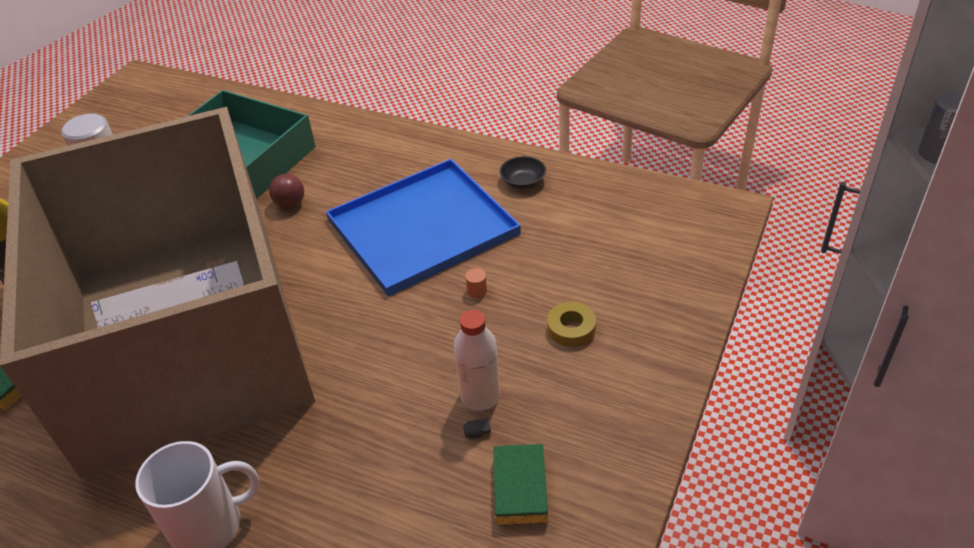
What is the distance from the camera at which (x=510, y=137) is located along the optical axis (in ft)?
9.420

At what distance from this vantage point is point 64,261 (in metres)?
1.254

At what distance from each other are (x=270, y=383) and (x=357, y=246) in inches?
12.88

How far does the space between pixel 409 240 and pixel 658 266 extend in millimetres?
386

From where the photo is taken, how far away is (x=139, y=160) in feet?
4.085

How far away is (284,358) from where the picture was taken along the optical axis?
1.062 meters

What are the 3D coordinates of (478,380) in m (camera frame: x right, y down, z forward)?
(-0.011, 0.132, 1.064)

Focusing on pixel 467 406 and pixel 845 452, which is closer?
pixel 467 406

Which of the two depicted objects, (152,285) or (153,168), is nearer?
(152,285)

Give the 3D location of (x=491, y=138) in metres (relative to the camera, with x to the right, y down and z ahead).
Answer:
(0.007, -0.241, 1.533)

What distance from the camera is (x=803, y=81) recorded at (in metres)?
3.003

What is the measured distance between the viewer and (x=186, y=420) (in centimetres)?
107.1

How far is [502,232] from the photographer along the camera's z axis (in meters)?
1.324

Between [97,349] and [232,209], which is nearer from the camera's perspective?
[97,349]

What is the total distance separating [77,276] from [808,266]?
1.833m

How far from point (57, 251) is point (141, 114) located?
1.675 ft

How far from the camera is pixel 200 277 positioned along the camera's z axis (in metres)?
1.185

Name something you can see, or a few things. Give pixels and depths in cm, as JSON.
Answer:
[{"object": "tray", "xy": [421, 225], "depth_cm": 137.0}, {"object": "mug", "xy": [199, 511], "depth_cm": 92.9}]
